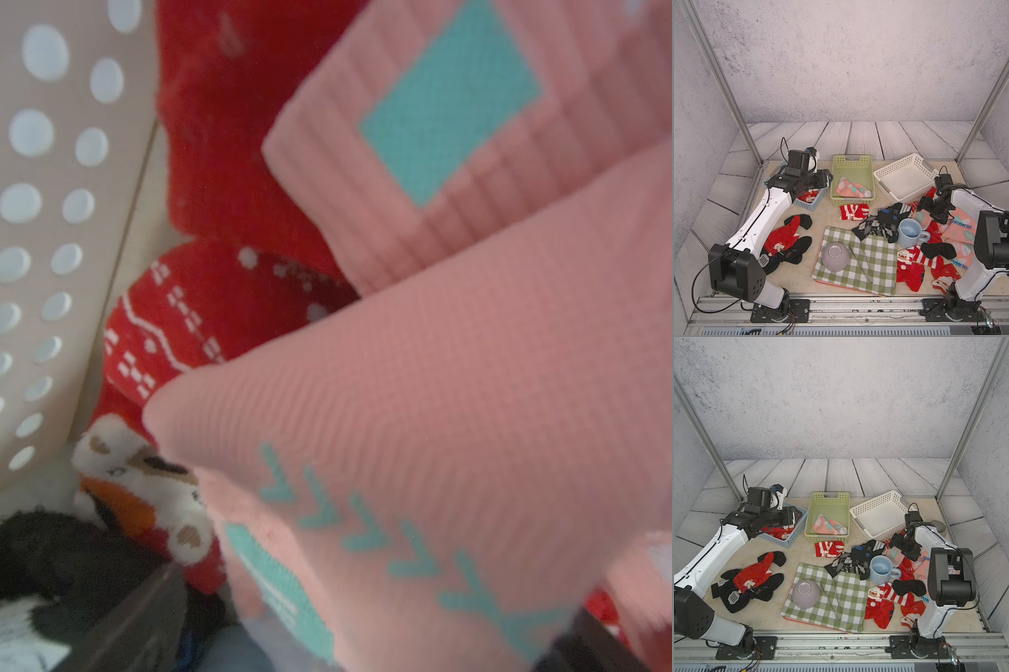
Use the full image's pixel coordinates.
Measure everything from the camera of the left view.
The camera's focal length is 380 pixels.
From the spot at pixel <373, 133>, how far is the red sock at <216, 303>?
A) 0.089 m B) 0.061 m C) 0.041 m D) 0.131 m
B
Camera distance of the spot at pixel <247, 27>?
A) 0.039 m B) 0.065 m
B
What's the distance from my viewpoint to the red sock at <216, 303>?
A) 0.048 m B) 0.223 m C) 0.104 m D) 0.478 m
C
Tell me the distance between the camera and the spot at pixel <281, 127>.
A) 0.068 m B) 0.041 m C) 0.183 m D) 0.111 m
A
